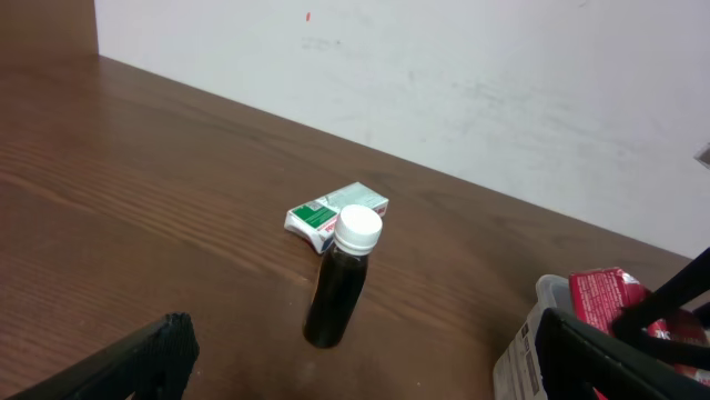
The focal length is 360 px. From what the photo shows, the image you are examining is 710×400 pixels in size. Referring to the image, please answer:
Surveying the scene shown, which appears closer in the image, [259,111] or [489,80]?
[489,80]

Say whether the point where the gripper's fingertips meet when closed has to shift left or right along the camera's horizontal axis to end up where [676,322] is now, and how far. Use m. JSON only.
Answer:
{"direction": "right", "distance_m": 0.174}

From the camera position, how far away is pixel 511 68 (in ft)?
1.708

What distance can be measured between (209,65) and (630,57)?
63.6 cm

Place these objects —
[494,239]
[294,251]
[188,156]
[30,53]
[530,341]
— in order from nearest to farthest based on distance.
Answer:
[530,341], [294,251], [188,156], [494,239], [30,53]

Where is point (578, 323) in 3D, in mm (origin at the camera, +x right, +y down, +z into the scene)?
(47, 26, 76)

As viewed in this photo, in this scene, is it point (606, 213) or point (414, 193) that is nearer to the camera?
point (414, 193)

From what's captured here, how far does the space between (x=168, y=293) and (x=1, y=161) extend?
23.8 centimetres

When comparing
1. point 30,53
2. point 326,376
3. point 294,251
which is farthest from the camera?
point 30,53

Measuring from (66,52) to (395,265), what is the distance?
63.0 cm

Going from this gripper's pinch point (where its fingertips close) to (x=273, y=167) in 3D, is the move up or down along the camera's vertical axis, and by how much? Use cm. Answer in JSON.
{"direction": "up", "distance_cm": 7.9}

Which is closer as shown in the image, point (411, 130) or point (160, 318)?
point (160, 318)

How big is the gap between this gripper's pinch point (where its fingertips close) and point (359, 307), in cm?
23.5

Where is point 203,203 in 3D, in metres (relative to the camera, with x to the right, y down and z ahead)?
(-0.163, 0.003, 0.379)

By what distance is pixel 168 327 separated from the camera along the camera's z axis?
0.273 feet

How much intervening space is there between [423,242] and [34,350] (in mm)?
352

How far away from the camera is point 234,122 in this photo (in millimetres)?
557

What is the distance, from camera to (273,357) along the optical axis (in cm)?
25.9

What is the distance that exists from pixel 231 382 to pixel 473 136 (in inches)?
19.29

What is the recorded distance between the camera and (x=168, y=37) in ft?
1.957

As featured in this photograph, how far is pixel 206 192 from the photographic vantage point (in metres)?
0.397

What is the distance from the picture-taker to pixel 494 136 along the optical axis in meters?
0.572

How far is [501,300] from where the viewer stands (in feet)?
1.262

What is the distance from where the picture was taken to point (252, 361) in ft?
0.827

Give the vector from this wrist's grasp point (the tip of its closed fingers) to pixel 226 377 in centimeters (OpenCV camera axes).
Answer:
(-8.6, 8.4, 14.3)

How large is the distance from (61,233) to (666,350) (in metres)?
0.414

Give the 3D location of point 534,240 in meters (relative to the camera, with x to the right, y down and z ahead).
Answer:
(0.252, 0.057, 0.514)
